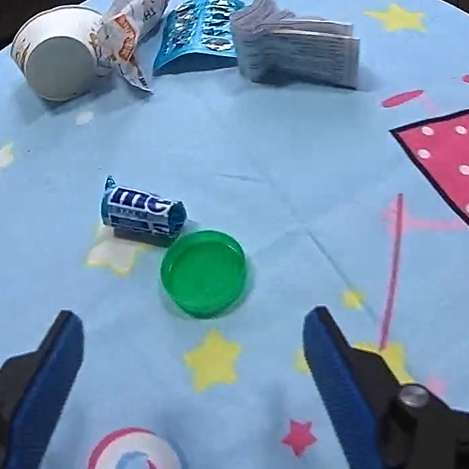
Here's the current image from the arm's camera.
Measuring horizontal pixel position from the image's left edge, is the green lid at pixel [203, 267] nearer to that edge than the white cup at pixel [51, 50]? no
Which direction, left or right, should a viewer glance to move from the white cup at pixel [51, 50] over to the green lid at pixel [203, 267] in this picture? right
